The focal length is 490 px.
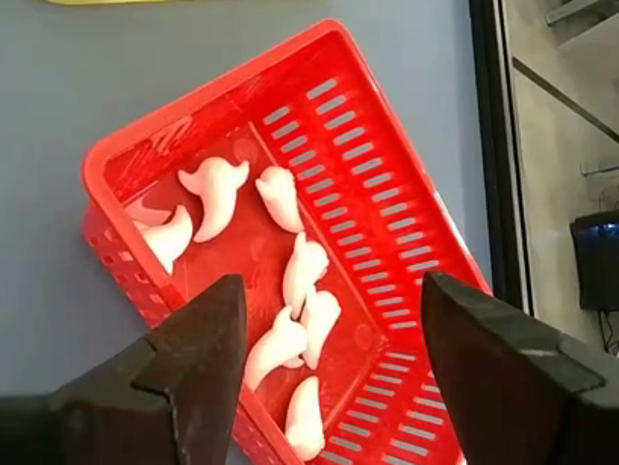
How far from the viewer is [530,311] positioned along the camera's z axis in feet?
1.016

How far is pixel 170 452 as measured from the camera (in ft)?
0.203

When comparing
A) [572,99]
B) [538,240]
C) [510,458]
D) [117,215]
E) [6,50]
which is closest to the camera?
[510,458]

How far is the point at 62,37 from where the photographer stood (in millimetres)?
162

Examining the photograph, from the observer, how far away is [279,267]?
20.3 centimetres

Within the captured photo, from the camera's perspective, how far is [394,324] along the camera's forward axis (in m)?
0.233

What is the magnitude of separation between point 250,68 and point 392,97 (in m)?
0.161

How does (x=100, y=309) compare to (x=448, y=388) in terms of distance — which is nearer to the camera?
(x=448, y=388)

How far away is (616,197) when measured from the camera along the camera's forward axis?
2811 millimetres

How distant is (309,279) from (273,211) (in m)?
0.031

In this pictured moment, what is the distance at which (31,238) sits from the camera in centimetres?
14.6

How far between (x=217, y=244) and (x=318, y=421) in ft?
0.254

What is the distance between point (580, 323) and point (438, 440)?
2.482m

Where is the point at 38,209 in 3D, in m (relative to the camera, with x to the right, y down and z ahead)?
(-0.084, -0.007, 0.148)

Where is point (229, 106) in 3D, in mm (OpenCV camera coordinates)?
(-25, -40, 154)

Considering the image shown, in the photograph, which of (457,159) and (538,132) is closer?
(457,159)

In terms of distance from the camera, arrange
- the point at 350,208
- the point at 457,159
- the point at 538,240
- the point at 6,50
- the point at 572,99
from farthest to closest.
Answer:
the point at 572,99 > the point at 538,240 > the point at 457,159 > the point at 350,208 > the point at 6,50

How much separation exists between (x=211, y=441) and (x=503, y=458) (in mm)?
46

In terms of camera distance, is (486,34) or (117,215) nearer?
(117,215)

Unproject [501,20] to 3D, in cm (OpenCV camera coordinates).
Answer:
(14.1, -15.6, 36.7)

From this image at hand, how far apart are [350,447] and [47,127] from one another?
0.521ft

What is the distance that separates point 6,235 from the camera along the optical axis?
0.141m

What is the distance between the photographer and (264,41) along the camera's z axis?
22.4cm
